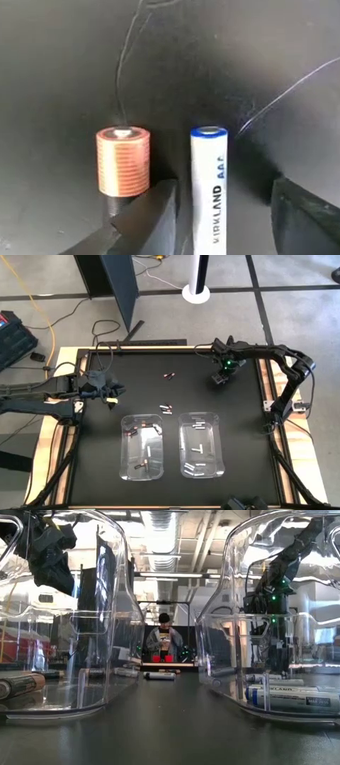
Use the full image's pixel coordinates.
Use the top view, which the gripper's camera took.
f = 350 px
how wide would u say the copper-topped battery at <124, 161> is Approx. 0.013 m
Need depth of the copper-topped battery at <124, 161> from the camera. Approx. 0.087 m
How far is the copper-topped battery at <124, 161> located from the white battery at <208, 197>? Approx. 0.025 m
